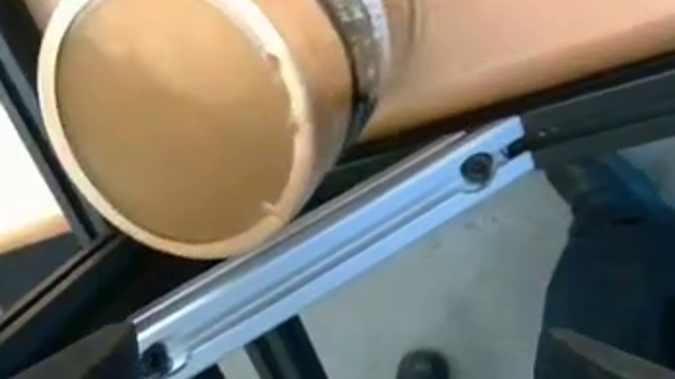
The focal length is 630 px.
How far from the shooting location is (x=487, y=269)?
1168mm

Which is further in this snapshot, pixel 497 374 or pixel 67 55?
pixel 497 374

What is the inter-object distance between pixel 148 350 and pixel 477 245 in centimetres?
102.4

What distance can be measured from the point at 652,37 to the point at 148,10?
0.487 ft

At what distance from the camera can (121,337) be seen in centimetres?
9.4

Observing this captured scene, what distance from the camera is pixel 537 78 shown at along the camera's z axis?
0.684 feet

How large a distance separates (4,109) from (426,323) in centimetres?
109.5

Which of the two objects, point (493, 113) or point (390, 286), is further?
point (390, 286)

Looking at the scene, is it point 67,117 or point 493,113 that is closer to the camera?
point 67,117

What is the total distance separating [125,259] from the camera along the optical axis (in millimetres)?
206

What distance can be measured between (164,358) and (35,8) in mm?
151

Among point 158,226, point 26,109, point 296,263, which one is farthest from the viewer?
point 26,109

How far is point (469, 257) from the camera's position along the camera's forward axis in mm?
1169

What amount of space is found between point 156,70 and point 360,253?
3.84 inches

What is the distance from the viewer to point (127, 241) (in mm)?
212

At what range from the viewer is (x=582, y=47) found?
0.200 metres

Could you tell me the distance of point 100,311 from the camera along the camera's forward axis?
0.187m

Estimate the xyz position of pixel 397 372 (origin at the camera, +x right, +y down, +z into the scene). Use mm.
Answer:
(124, 387, 1324)

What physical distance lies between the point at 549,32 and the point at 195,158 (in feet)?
0.415

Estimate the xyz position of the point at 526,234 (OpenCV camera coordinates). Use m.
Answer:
(0.318, 0.079, 1.119)

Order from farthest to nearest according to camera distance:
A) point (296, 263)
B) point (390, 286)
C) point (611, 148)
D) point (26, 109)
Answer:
point (390, 286) → point (26, 109) → point (611, 148) → point (296, 263)

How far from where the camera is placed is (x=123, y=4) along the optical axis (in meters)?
0.110

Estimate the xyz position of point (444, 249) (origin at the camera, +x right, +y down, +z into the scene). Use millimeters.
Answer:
(190, 112, 1176)
